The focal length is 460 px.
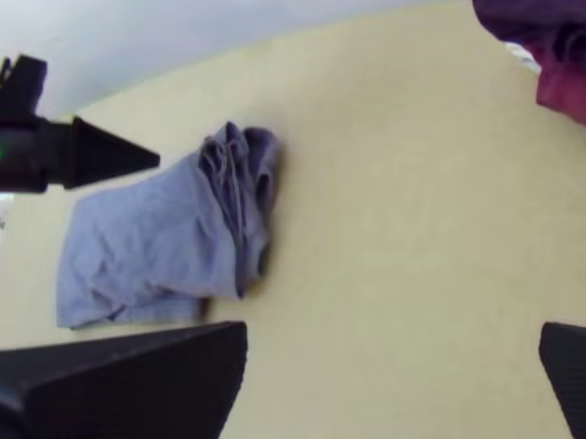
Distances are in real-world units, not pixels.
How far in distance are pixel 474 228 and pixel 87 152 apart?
11.51 inches

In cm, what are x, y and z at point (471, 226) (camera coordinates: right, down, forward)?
(13.3, 0.5, 32.5)

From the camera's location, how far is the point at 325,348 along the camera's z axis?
1.148 feet

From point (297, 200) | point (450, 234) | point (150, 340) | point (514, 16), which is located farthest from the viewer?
point (297, 200)

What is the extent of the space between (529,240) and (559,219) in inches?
1.12

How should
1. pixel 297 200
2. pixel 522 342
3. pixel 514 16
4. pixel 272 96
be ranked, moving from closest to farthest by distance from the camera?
pixel 514 16 → pixel 522 342 → pixel 297 200 → pixel 272 96

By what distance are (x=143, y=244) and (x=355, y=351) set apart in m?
0.244

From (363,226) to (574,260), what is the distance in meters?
0.170

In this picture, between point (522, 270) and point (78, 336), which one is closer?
point (522, 270)

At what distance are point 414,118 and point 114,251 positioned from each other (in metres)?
0.340

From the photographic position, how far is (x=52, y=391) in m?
0.052

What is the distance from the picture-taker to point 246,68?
54.6cm

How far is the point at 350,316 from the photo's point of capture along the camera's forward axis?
1.146 feet

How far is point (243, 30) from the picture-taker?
2.092 feet

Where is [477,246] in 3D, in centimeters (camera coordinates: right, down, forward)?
(13.5, 2.0, 31.8)

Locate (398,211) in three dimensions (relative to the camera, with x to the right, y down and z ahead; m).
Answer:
(0.085, -0.006, 0.363)

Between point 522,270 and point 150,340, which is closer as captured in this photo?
point 150,340

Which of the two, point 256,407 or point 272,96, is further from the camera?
point 272,96

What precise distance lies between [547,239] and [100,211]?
0.471 metres

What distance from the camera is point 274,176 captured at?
0.444m

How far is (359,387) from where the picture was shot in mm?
323

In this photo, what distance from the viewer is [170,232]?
1.445 feet

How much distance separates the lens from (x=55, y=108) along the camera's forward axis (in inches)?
35.74
